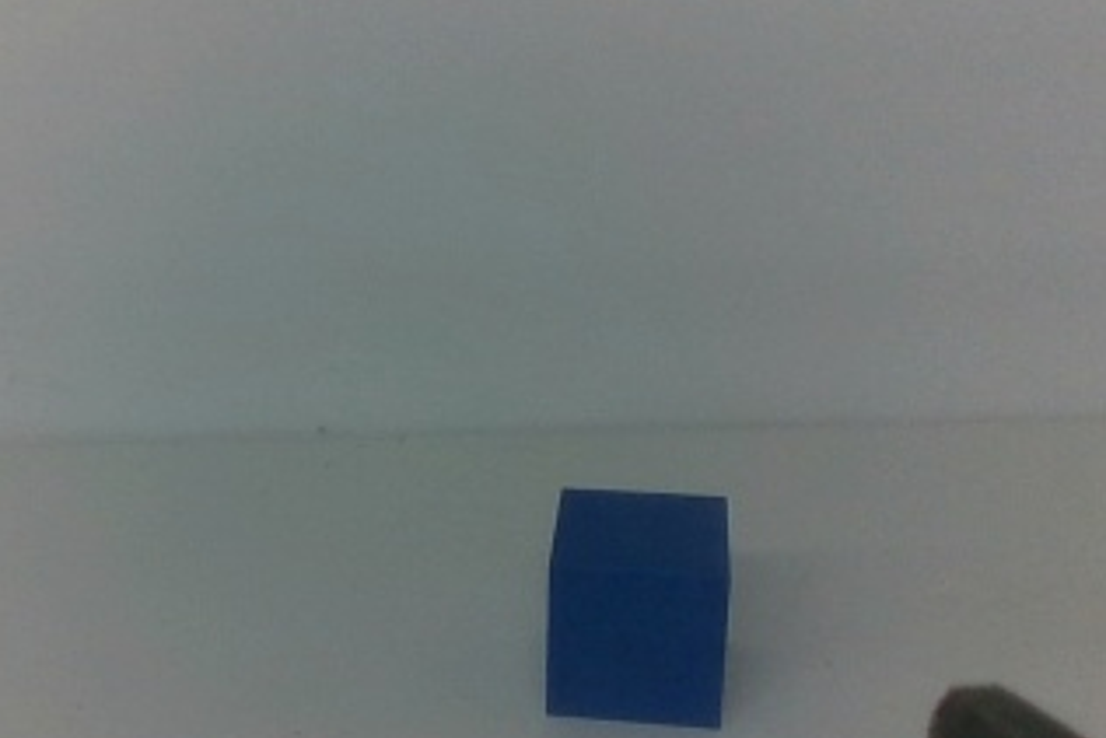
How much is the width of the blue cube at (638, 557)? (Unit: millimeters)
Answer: 49
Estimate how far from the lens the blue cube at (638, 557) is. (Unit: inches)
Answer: 17.8
